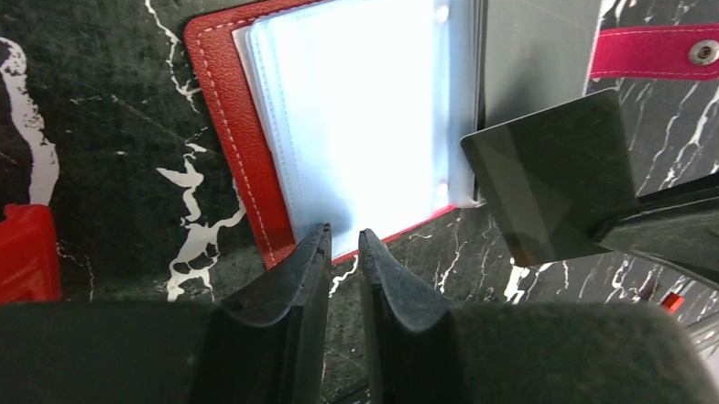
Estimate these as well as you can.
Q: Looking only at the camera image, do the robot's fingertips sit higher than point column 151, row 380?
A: yes
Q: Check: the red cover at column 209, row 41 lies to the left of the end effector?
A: yes
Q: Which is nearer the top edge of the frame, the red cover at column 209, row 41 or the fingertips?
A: the red cover at column 209, row 41
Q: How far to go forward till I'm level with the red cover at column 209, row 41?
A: roughly 17mm
